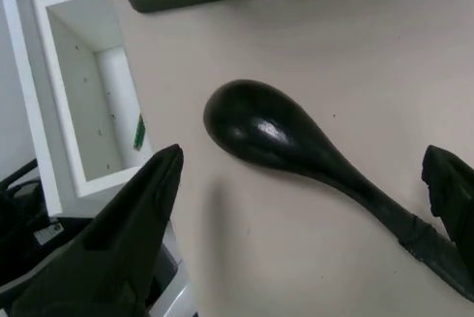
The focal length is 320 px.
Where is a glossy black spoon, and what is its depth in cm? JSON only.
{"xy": [259, 125], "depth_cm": 14.2}
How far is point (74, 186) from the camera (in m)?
0.43
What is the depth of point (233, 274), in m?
0.15
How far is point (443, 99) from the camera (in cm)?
17.2
